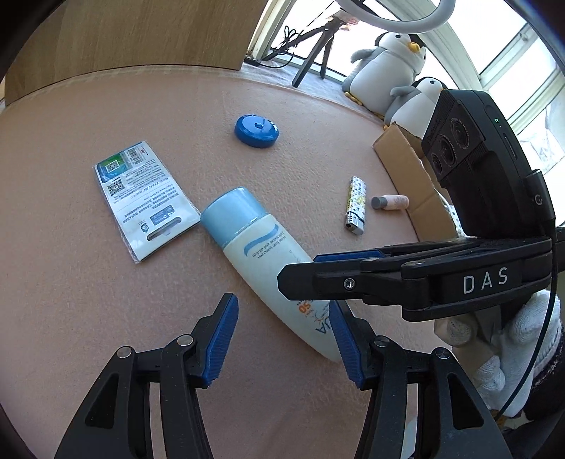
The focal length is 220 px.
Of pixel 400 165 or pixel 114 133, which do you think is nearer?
pixel 114 133

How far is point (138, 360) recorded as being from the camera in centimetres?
6.1

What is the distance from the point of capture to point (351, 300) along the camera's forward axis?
0.180 m

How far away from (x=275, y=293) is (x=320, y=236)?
84 mm

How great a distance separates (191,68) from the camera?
10.13 inches

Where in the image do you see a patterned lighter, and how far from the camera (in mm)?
[356, 207], 222 mm

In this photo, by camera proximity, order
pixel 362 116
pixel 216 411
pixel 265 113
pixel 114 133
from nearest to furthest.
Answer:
1. pixel 216 411
2. pixel 114 133
3. pixel 265 113
4. pixel 362 116

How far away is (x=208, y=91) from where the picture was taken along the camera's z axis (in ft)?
0.773

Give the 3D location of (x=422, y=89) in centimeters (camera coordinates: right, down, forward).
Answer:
(32.0, -34.8, 33.1)

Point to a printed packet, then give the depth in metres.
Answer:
(145, 198), 0.135 metres

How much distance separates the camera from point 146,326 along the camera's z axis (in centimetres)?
10.8

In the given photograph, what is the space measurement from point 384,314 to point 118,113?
1.188ft

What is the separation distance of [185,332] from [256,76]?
41.3 centimetres

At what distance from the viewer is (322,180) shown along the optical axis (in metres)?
0.236

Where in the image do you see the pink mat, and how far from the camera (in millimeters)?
(106, 300), 102 millimeters

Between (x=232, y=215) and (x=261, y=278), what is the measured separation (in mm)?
44

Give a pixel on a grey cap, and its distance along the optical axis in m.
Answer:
(377, 202), 0.248 m

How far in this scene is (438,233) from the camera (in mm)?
241

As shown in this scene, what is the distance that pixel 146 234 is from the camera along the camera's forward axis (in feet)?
0.418

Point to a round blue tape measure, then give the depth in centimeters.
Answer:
[257, 131], 21.1 centimeters

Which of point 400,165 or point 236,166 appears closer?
point 236,166

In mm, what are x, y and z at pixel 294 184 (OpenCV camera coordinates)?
(11, -57, 213)

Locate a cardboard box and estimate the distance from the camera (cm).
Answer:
[410,177], 27.9 cm
